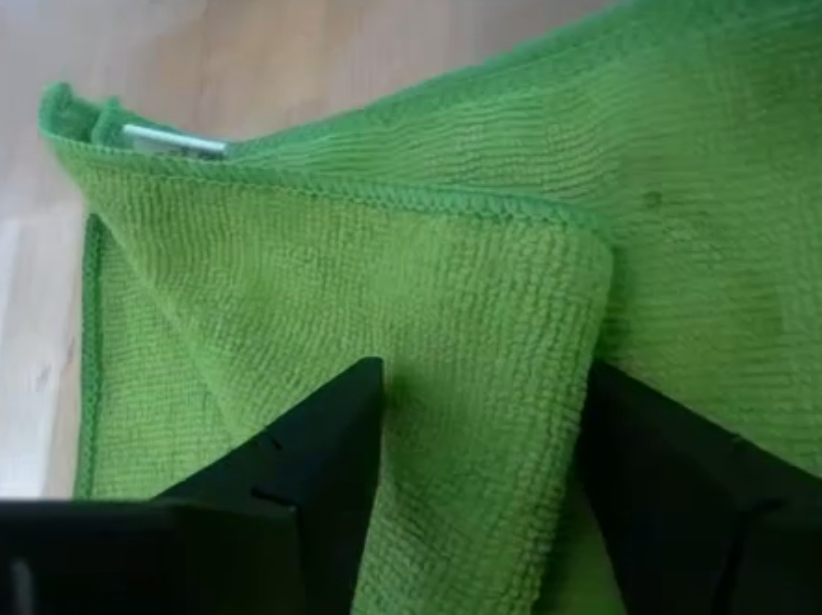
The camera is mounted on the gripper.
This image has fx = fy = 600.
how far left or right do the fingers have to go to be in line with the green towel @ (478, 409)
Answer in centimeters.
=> left: 0.2
